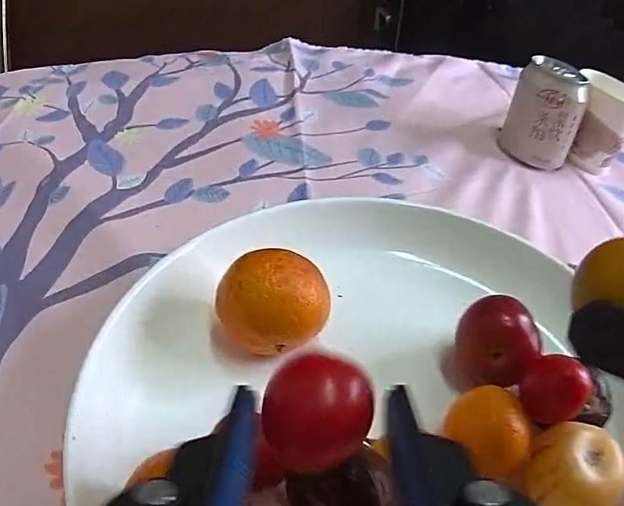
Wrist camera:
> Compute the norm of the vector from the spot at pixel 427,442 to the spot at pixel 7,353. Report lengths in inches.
7.9 inches
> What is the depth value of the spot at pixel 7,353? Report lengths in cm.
19.8 centimetres
